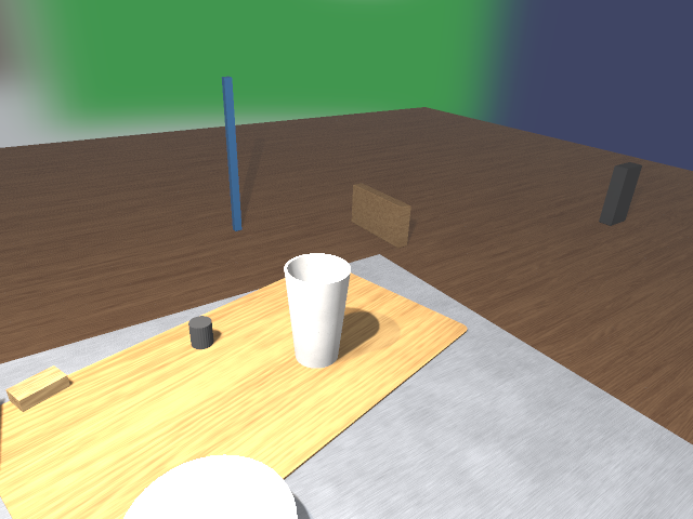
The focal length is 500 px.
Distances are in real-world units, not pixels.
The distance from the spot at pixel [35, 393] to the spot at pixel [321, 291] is 0.290 metres.
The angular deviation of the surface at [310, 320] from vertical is 6°.
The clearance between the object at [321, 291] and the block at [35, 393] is 0.228 metres.
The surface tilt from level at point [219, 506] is 36°.
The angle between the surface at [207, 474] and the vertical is 31°.
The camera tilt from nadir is 63°.
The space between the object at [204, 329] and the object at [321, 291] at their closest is 0.094 metres.
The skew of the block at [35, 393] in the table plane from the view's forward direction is 34°.
